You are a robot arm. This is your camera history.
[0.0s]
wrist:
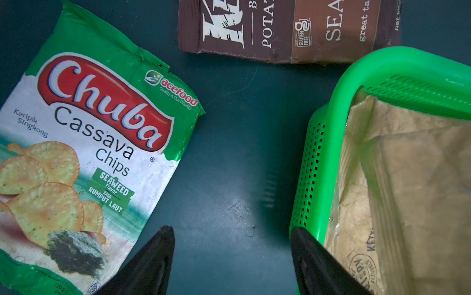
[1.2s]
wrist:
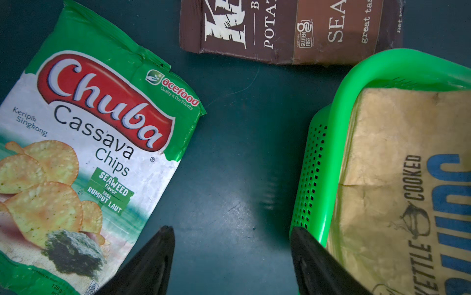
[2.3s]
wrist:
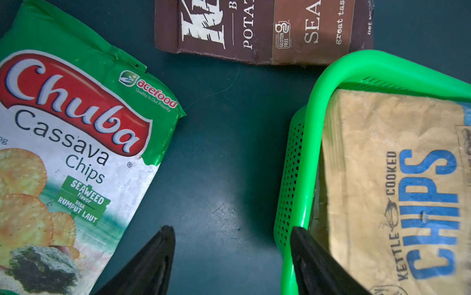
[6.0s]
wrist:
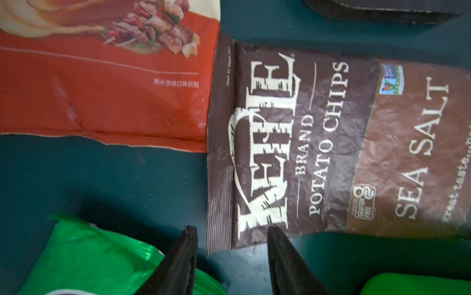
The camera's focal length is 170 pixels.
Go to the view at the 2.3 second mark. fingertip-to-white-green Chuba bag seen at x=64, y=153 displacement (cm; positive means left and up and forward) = 17, 0, 8
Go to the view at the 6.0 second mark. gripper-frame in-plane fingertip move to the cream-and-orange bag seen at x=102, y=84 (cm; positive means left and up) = 9, 7
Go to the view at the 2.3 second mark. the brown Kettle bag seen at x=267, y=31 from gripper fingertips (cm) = 22
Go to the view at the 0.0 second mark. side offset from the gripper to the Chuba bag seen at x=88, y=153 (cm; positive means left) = 16
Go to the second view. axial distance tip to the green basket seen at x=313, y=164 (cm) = 9
